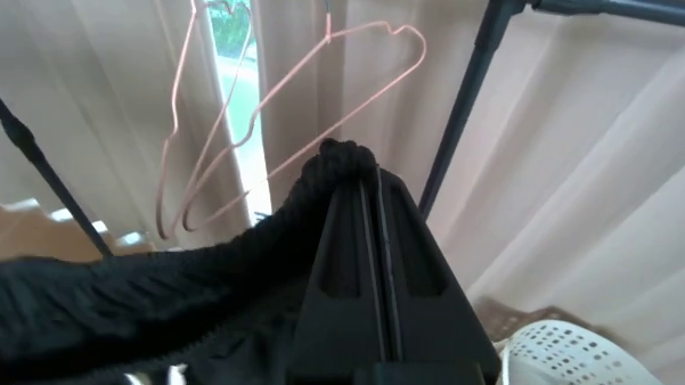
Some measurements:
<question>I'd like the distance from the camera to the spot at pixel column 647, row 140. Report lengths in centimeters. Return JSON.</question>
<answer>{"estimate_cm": 60.6}</answer>
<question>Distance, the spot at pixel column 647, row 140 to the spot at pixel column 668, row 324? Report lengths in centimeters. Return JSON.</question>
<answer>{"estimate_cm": 69.1}</answer>
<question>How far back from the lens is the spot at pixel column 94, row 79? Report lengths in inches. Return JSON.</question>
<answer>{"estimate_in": 32.7}</answer>
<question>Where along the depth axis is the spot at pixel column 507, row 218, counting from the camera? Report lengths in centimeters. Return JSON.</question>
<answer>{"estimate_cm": 82.0}</answer>
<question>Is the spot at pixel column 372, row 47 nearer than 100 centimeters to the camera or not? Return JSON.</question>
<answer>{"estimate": true}</answer>
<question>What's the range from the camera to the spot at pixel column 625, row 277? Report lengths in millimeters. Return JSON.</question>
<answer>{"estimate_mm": 884}</answer>
